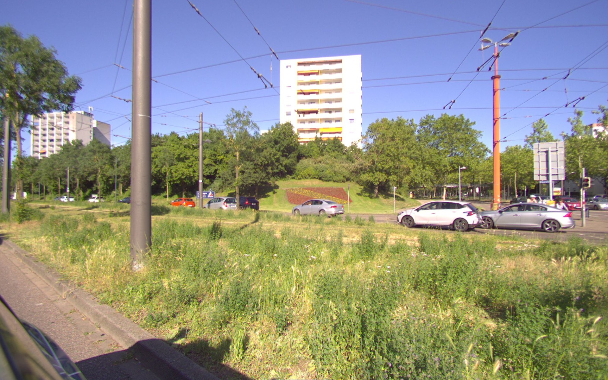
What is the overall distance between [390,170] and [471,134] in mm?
37368

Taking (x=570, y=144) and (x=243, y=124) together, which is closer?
(x=243, y=124)

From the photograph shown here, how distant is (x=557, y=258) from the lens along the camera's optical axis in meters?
7.31

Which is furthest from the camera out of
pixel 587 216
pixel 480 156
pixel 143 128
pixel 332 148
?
pixel 480 156

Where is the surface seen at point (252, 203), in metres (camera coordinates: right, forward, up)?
(-4.45, 29.99, -1.32)

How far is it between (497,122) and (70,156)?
182ft

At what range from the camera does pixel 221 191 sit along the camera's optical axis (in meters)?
45.7

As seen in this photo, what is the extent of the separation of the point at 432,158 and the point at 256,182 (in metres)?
44.9

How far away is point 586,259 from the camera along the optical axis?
5972mm

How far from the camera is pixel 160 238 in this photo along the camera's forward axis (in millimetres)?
7183

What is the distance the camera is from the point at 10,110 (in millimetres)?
14070

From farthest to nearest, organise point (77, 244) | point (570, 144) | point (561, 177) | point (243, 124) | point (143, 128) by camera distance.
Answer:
point (570, 144), point (561, 177), point (243, 124), point (77, 244), point (143, 128)

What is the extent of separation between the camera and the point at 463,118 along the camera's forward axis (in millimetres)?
66908

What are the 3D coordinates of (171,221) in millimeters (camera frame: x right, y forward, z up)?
(-4454, 11005, -1101)

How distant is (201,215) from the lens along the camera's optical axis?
67.4ft

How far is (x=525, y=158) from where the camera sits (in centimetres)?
6345

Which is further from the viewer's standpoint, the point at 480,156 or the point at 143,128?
the point at 480,156

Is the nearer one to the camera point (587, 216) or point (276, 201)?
point (587, 216)

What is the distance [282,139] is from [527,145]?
41077 mm

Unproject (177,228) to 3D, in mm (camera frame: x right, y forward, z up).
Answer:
(-4248, 11023, -1328)

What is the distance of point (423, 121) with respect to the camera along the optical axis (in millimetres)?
72625

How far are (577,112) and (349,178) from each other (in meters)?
32.9

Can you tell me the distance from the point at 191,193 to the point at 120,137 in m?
35.5
